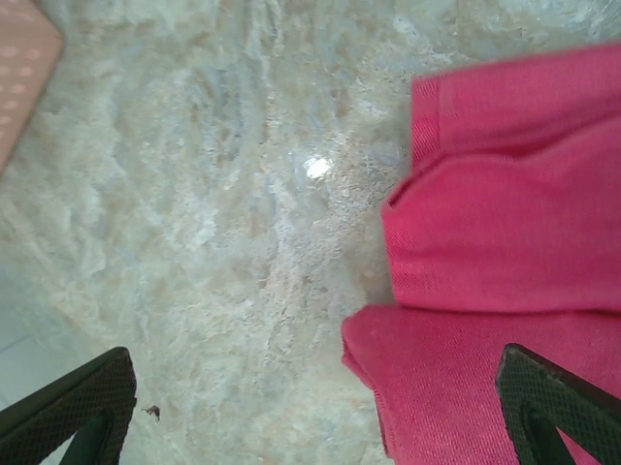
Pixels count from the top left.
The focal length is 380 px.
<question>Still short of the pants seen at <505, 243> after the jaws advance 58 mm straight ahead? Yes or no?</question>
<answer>Yes.</answer>
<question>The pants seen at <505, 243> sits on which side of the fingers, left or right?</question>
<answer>right</answer>
